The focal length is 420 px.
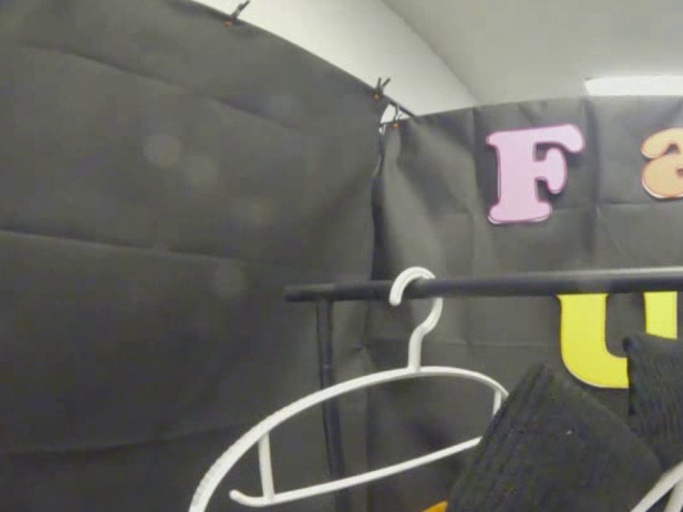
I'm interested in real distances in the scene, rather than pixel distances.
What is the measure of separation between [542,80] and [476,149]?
2.386m

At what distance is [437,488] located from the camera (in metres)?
0.830

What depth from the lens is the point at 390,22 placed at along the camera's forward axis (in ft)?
7.595

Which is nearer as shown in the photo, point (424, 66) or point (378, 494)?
point (378, 494)

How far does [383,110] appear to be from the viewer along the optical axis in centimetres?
152.4

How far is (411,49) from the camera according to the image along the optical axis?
2.447 m

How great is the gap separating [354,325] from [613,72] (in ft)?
9.895

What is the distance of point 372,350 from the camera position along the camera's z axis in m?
1.116

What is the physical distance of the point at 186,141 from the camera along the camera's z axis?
87.8 cm

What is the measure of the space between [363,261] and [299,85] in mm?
670

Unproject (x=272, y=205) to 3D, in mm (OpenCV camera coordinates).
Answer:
(-177, -142, 1022)

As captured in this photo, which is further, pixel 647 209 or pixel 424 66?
pixel 424 66

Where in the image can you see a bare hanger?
(344,433)

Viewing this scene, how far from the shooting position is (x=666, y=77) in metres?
2.151

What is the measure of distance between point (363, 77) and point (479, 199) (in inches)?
35.16

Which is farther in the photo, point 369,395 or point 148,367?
point 369,395

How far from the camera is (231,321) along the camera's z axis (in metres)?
0.845

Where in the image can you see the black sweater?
[542, 490]

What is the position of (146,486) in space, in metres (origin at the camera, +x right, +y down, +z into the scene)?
(-0.406, 0.450, 0.590)
